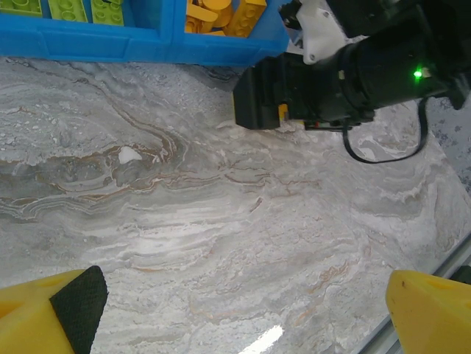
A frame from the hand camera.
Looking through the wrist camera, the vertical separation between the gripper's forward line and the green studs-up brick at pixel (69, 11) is 99 millimetres up.
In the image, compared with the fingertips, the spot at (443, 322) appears lower.
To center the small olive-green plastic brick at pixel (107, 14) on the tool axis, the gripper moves 151 millimetres to the left and 98 millimetres up.
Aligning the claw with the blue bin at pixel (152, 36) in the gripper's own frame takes 89 millimetres to the left and 75 millimetres up.
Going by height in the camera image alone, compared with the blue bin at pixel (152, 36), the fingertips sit lower.
